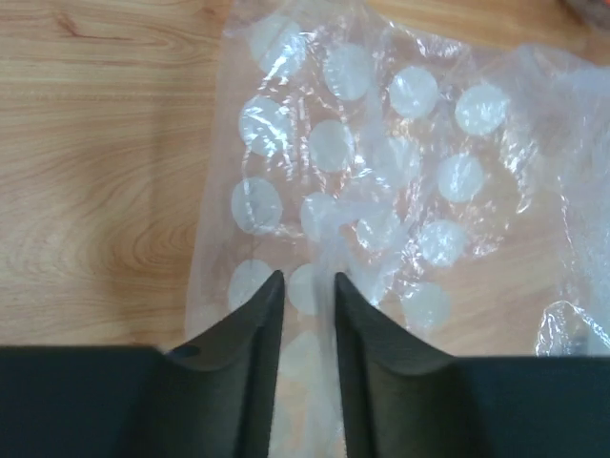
Determine the additional camera distance of the point at [439, 325] over the point at [143, 52]. I need it in millimeters. 110 millimeters
Determine the additional camera distance of the point at [107, 138] over the point at [570, 435]. I need it in millimeters. 127 millimeters
Determine the additional camera distance of the point at [526, 322] over the point at [143, 39]. I need it in millimeters. 168 millimeters
